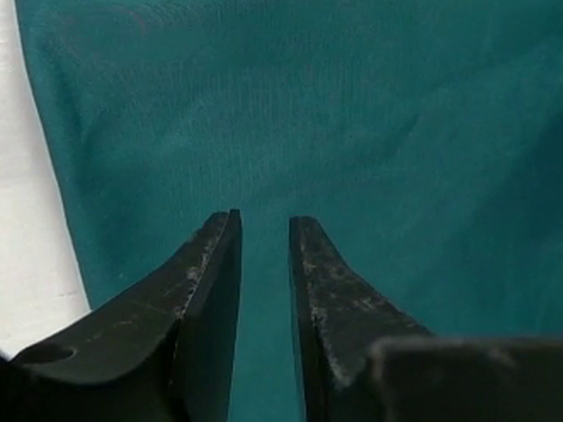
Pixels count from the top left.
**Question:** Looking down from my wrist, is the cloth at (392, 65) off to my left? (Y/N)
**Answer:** N

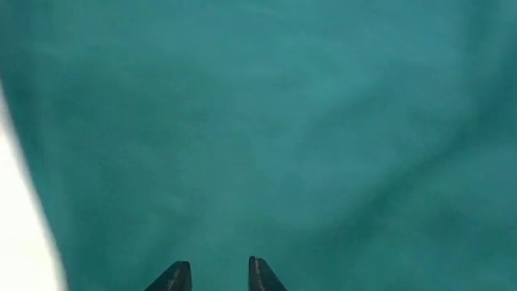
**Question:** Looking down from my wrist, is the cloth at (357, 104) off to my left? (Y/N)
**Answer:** N

